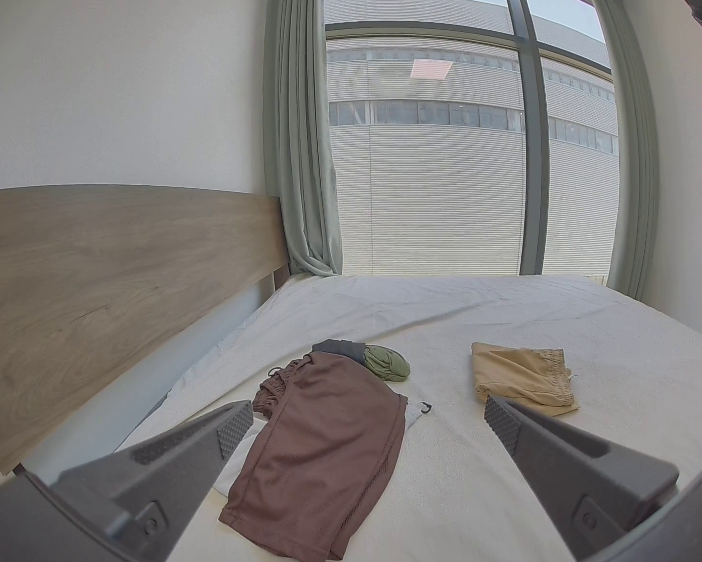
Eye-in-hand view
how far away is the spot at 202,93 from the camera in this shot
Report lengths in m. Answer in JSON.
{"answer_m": 0.693}

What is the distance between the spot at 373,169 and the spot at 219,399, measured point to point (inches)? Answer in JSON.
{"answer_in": 55.3}

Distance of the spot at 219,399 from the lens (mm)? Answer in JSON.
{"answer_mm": 484}

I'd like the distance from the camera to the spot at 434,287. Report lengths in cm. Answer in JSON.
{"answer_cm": 124.9}

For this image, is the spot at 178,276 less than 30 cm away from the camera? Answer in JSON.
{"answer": false}

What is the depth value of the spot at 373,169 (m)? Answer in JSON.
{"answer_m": 1.437}

